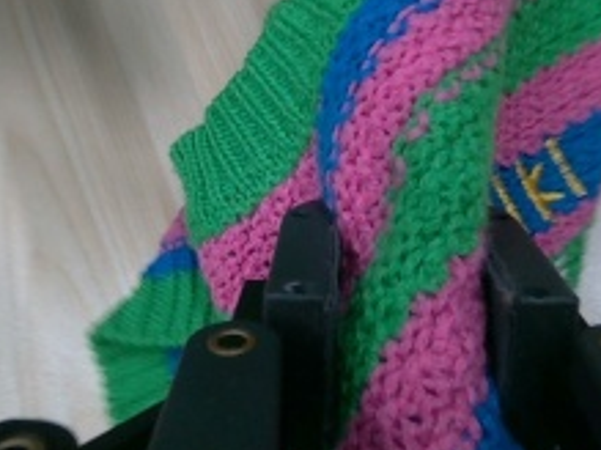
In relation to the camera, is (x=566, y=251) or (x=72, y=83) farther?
(x=72, y=83)

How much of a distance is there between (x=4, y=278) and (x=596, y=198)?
14.5 cm

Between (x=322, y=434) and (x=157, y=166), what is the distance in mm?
104

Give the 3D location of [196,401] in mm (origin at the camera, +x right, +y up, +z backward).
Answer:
(-11, -18, -62)

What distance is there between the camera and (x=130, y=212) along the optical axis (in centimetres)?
15.9

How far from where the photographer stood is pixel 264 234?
0.115 meters

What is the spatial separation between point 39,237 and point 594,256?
138 millimetres

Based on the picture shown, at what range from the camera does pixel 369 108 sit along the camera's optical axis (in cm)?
9.1

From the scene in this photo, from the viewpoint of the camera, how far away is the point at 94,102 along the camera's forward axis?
175 mm

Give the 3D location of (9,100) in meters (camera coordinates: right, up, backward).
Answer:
(-0.087, 0.038, -0.182)

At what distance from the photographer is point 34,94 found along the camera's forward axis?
0.181 metres

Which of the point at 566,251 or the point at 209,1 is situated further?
the point at 209,1

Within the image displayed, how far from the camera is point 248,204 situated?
0.396 ft

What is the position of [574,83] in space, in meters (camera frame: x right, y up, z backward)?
(0.059, 0.030, -0.123)

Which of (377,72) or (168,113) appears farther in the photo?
(168,113)

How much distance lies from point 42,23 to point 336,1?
0.121 meters

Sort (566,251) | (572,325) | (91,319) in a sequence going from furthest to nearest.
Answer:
(91,319) → (566,251) → (572,325)

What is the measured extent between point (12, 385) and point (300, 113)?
9.7 centimetres

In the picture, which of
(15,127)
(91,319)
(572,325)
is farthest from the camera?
(15,127)

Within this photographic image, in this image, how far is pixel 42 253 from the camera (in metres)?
0.160

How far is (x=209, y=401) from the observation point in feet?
0.203

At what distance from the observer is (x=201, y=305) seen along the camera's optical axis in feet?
0.401
